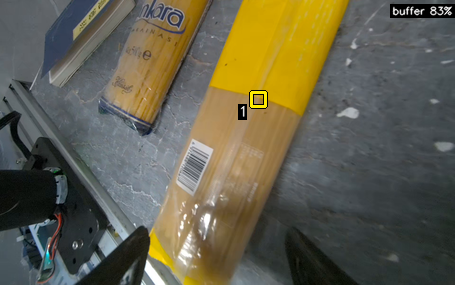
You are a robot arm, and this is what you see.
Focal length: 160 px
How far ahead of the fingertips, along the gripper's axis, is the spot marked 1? About 2.2 inches
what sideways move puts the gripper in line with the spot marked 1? 1.2 inches to the right
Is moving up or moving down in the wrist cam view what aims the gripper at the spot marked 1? Up
